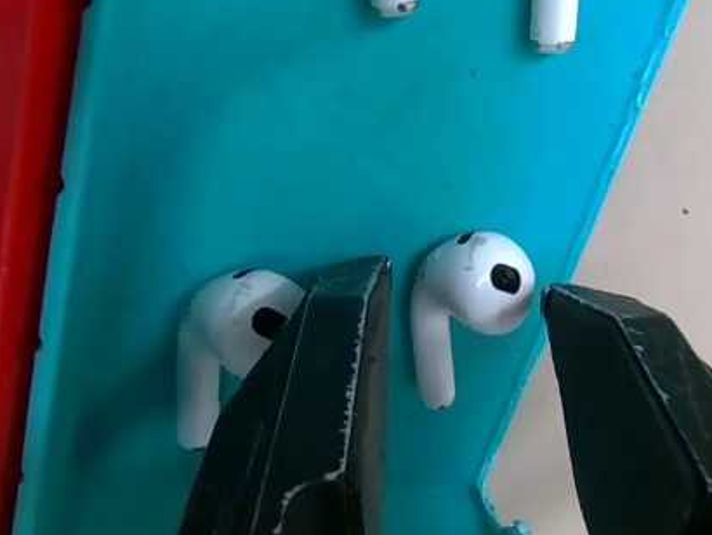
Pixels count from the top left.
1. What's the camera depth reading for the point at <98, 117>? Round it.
0.08 m
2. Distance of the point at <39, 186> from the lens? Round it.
0.07 m
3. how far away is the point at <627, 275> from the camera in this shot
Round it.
0.11 m
